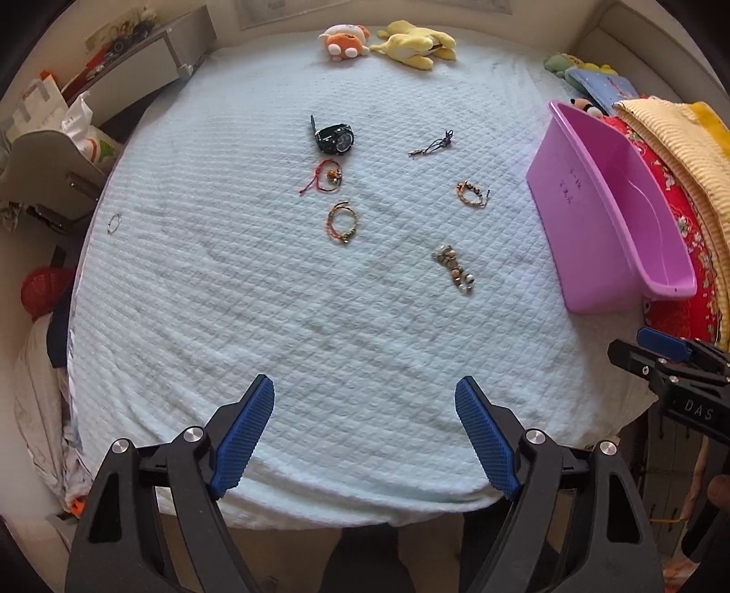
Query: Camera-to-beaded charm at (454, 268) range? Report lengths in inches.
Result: 15.5 inches
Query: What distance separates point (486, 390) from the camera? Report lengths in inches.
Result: 13.7 inches
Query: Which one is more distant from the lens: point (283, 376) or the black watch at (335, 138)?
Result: The black watch at (335, 138)
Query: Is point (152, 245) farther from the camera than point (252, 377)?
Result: Yes
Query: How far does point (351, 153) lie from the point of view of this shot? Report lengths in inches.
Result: 18.4 inches
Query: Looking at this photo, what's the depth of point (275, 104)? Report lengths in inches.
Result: 20.4 inches
